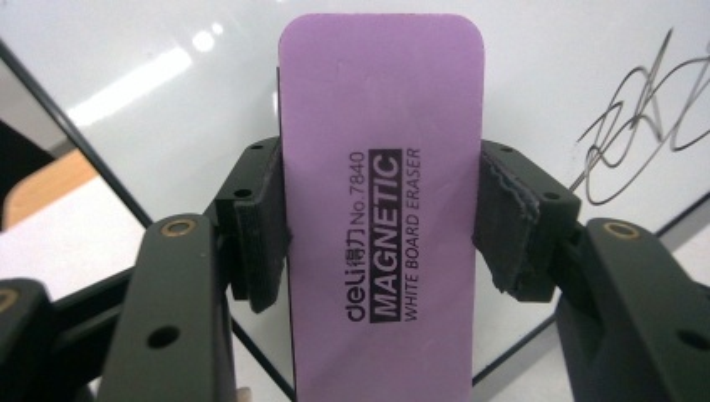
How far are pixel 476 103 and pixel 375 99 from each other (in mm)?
26

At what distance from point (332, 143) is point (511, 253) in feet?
0.164

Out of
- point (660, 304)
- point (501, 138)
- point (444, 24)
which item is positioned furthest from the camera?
point (501, 138)

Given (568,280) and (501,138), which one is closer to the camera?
(568,280)

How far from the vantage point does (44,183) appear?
323 millimetres

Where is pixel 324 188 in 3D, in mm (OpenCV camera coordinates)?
(-8, -3, 95)

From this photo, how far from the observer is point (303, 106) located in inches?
3.55

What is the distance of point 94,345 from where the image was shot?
0.068 meters

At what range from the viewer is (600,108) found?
140mm

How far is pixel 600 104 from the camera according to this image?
0.458 feet

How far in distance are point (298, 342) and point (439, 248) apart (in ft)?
0.153

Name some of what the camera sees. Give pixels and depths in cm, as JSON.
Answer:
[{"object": "scribble", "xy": [645, 126], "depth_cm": 14.6}, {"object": "purple magnetic eraser", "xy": [380, 191], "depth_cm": 9.6}]

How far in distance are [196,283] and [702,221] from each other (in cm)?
23.2

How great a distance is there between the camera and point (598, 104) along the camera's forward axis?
0.139m

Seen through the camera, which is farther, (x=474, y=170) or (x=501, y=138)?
(x=501, y=138)

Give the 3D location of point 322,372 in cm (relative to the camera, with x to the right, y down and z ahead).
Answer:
(-0.9, 4.6, 9.8)

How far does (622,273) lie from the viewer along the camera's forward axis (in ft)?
0.204

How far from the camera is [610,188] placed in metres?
0.147
